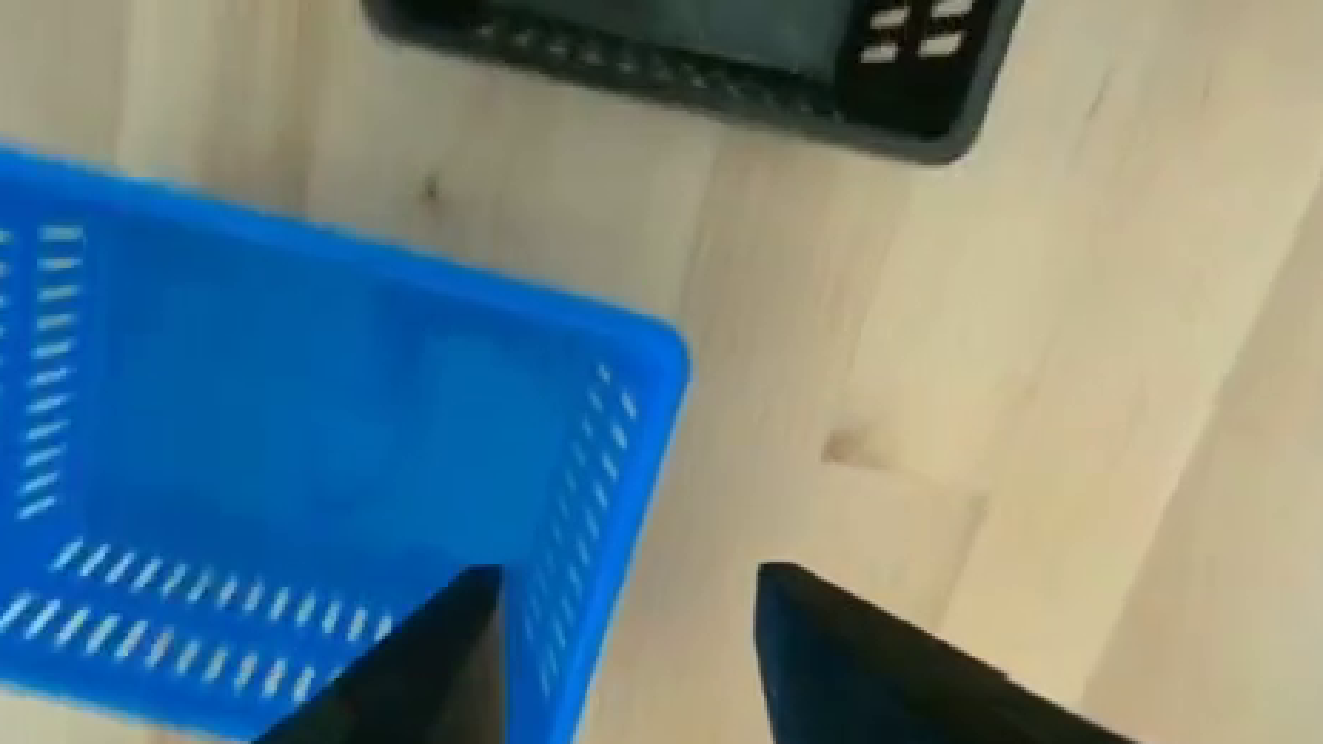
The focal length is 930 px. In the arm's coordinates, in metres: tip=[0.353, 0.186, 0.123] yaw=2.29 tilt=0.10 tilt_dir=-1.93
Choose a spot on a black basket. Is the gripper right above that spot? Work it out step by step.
Black basket: at (928, 1)
Where the gripper would land: (608, 440)
Gap right in the image ≈ 0.060 m
Gap up in the image ≈ 0.085 m
Image right, in the arm's axes = (cos(yaw), sin(yaw)) = (cos(2.29), sin(2.29)) = (-0.659, 0.752)
Image up, in the arm's axes = (-sin(yaw), cos(yaw)) = (-0.752, -0.659)
Move = gap right * image right + gap up * image up = 0.060 * (-0.659, 0.752) + 0.085 * (-0.752, -0.659) = (-0.103, -0.011) m
New position = tip + move = (0.353, 0.186) + (-0.103, -0.011) = (0.250, 0.175) m
Distance to move = sqrt((-0.103)^2 + (-0.011)^2) = 0.104 m
Lined up (within 0.02 m)? 0.104 >= 0.02, so no
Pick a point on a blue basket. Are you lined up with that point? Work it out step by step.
Blue basket: at (243, 417)
Where the gripper would land: (608, 440)
Gap right in the image ≈ -0.094 m
Gap up in the image ≈ -0.008 m, ignoring height (the point only appears above the landing spot because of the viewpoint)
Image right, in the arm's axes = (cos(yaw), sin(yaw)) = (cos(2.29), sin(2.29)) = (-0.659, 0.752)
Image up, in the arm's axes = (-sin(yaw), cos(yaw)) = (-0.752, -0.659)
Move = gap right * image right + gap up * image up = -0.094 * (-0.659, 0.752) + (-0.008) * (-0.752, -0.659) = (0.068, -0.065) m
New position = tip + move = (0.353, 0.186) + (0.068, -0.065) = (0.421, 0.121) m
Distance to move = sqrt(0.068^2 + (-0.065)^2) = 0.094 m
Lined up (within 0.02 m)? 0.094 >= 0.02, so no
